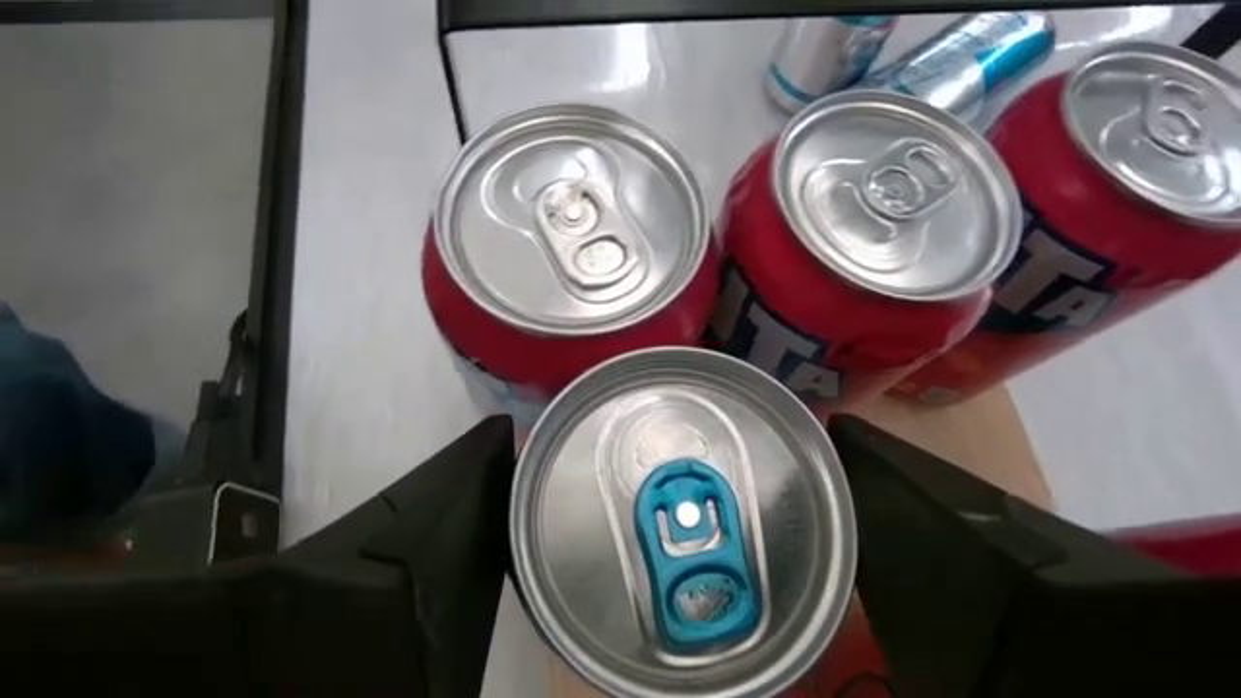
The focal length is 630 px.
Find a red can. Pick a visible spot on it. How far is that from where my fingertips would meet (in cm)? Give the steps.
Where the fingertips would meet: at (676, 455), depth ≈ 10.9 cm
Red can: at (873, 220), depth ≈ 13.2 cm
Ahead = object depth − fingertip depth = 13.2 − 10.9 = 2.3 cm
Right of the fingertips ≈ 4.4 cm
Down from the fingertips ≈ -4.5 cm
Straight-line distance = √(ahead² + right² + down²) = √(2.3² + 4.4² + (-4.5)²) = 6.7 cm
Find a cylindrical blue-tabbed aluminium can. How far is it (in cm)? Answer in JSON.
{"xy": [993, 45], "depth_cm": 32.3}
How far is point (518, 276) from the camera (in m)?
0.122
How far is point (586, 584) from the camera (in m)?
0.093
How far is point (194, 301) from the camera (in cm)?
115.8
